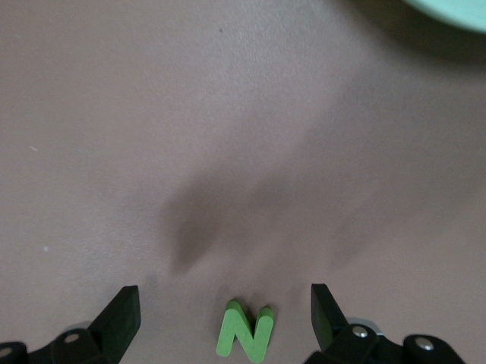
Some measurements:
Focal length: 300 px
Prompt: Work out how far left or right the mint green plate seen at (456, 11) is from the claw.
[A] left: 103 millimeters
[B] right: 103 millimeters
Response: B

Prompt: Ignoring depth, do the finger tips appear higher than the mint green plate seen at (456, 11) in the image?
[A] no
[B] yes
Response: A

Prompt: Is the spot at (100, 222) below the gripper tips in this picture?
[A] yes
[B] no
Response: B

